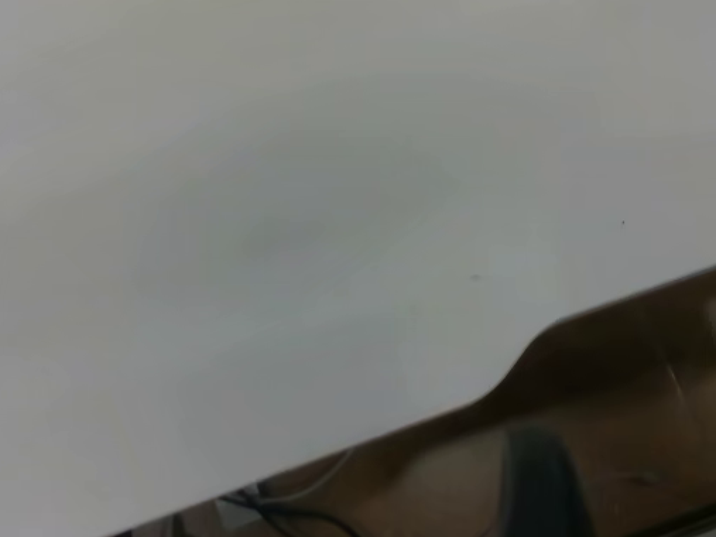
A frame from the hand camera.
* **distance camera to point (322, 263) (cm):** 45.9
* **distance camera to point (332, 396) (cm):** 44.1
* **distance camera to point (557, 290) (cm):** 44.9
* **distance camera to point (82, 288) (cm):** 46.1
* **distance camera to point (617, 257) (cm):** 45.1
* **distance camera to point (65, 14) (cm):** 49.9
